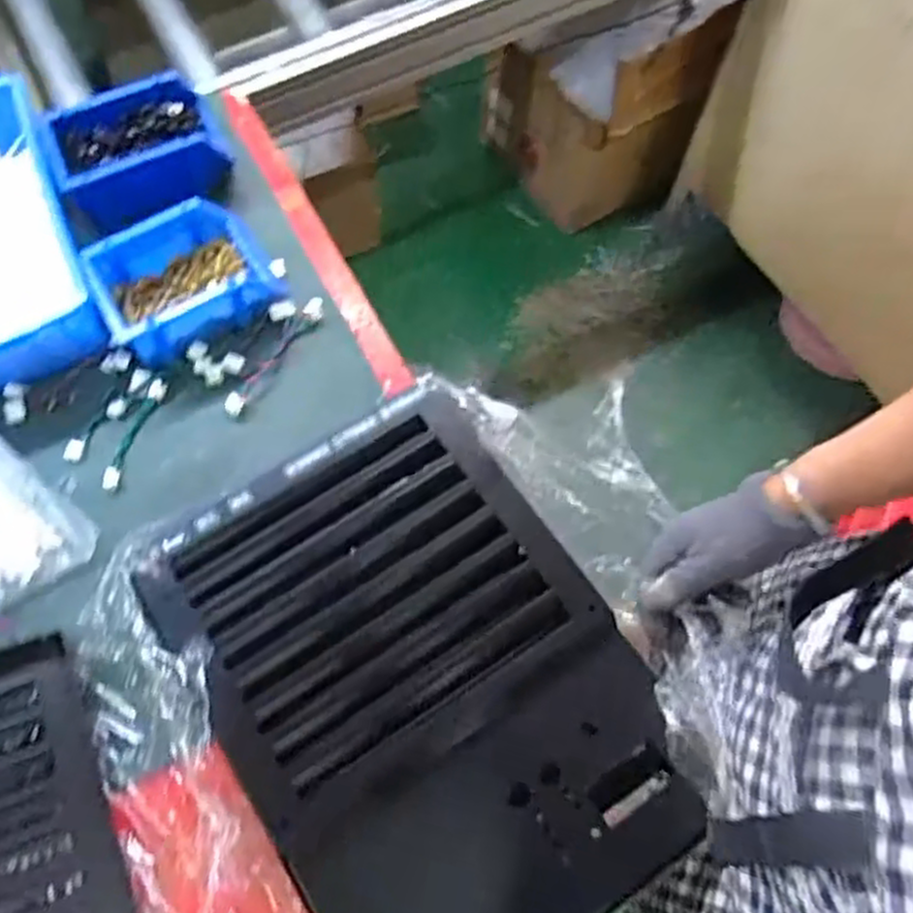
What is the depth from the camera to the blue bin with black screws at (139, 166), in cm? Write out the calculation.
Edges: (57, 184), (218, 132)
Actual span across the view ≈ 16.2 cm
Apparent span = √((218 - 57)² + (184 - 132)²) = 169 px
Focal length ≈ 780 px
Distance = focal length · actual span / apparent span = 780 · 16.2 / 169 = 74.8 cm
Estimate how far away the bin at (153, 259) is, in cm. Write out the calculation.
Edges: (102, 320), (256, 242)
Actual span across the view ≈ 15.1 cm
Apparent span = √((256 - 102)² + (320 - 242)²) = 173 px
Distance = focal length · actual span / apparent span = 780 · 15.1 / 173 = 68.1 cm
